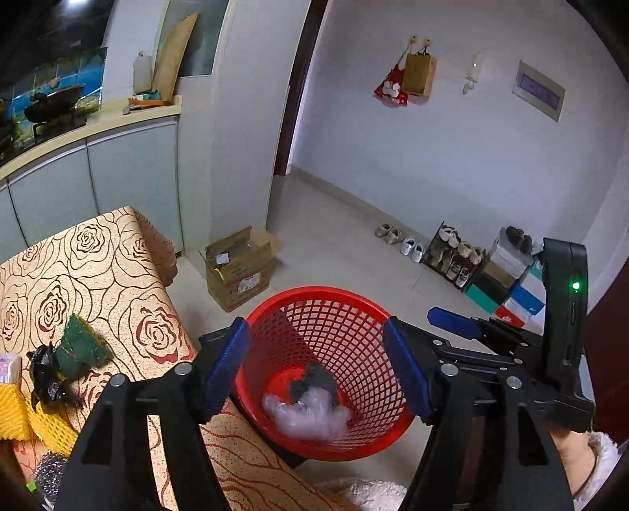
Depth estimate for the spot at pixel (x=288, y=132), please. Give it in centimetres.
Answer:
201.9 centimetres
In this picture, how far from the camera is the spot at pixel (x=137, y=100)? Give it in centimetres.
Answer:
59.0 centimetres
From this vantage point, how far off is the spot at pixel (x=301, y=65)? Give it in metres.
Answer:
1.578 metres
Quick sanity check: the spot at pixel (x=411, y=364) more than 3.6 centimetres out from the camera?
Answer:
Yep
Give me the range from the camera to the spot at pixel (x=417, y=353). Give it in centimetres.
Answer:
8.7 centimetres
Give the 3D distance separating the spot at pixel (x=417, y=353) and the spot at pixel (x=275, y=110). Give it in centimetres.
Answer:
93.1 centimetres
